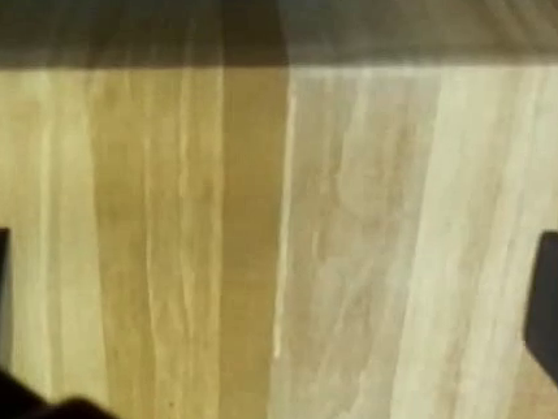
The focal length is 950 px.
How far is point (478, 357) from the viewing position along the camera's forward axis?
24.5cm

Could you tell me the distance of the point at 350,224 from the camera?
0.22 metres

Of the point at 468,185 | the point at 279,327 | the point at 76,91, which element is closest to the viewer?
the point at 76,91

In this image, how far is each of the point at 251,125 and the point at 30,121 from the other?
4.7 centimetres

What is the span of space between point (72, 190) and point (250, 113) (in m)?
0.04

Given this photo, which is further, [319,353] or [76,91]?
[319,353]

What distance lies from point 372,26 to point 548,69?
0.04 meters

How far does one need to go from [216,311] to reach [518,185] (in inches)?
2.88

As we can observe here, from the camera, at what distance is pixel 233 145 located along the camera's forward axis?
204 mm

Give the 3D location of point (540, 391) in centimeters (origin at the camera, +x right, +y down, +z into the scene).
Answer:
(6.2, 4.4, 25.3)

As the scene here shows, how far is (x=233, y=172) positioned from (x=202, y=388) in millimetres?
67

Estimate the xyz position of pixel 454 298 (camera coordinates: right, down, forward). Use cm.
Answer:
(3.9, 2.0, 23.3)

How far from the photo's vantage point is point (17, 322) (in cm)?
23.1

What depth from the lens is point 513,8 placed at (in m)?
0.21

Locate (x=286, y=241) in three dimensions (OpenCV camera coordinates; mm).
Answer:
(1, 7, 221)

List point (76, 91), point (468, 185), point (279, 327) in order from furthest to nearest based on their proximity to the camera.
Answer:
point (279, 327) > point (468, 185) > point (76, 91)

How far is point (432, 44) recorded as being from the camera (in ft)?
0.66

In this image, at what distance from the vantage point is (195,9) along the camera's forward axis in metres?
0.20

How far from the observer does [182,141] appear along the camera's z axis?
0.665ft

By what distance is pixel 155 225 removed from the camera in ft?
0.71

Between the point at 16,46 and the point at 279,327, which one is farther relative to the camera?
the point at 279,327

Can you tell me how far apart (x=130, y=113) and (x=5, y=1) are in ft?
0.13

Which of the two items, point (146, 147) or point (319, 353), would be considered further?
point (319, 353)
